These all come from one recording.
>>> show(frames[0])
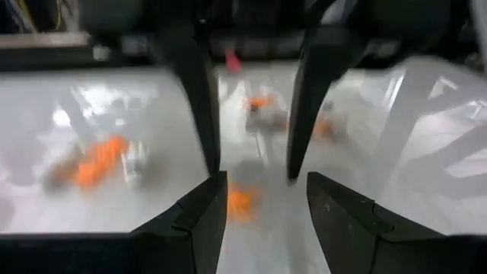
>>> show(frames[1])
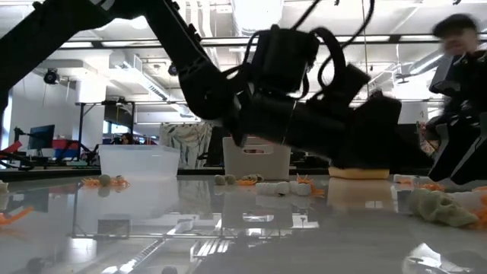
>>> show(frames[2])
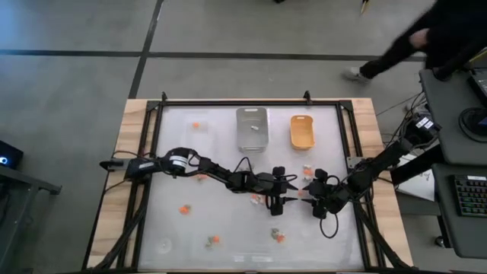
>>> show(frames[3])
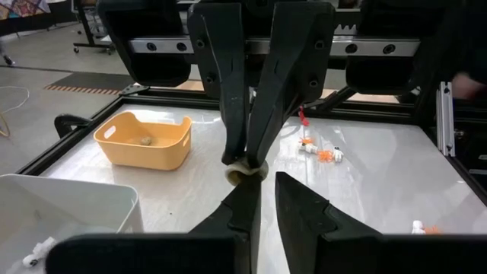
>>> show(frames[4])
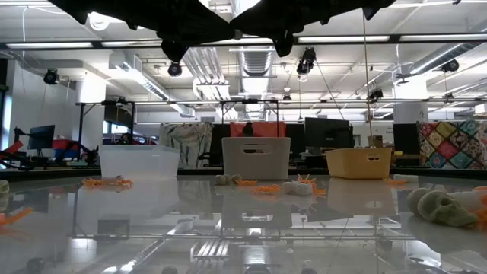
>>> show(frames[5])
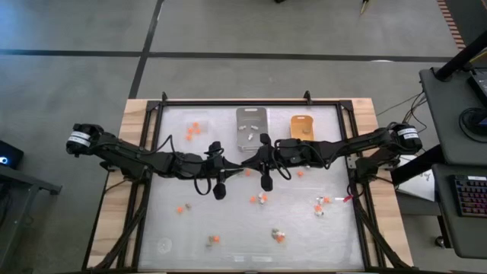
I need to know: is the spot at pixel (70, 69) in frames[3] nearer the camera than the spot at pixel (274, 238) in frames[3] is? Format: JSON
{"estimate": false}
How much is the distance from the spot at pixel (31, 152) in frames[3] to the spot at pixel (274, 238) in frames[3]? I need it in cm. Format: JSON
{"estimate_cm": 222.1}
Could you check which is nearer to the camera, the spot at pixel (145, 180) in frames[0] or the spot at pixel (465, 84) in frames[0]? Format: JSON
{"estimate": "spot at pixel (145, 180) in frames[0]"}
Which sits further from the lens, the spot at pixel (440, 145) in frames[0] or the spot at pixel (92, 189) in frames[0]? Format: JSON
{"estimate": "spot at pixel (440, 145) in frames[0]"}
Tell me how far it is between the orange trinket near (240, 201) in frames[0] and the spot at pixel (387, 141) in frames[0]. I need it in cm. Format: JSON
{"estimate_cm": 12.3}
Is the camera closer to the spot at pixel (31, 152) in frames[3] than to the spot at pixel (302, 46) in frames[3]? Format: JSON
{"estimate": false}
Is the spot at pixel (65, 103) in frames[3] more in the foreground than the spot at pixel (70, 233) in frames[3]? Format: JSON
{"estimate": false}
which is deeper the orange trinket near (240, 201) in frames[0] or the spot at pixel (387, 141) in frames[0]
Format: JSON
{"estimate": "spot at pixel (387, 141) in frames[0]"}
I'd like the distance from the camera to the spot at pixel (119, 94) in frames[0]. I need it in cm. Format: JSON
{"estimate_cm": 24.5}
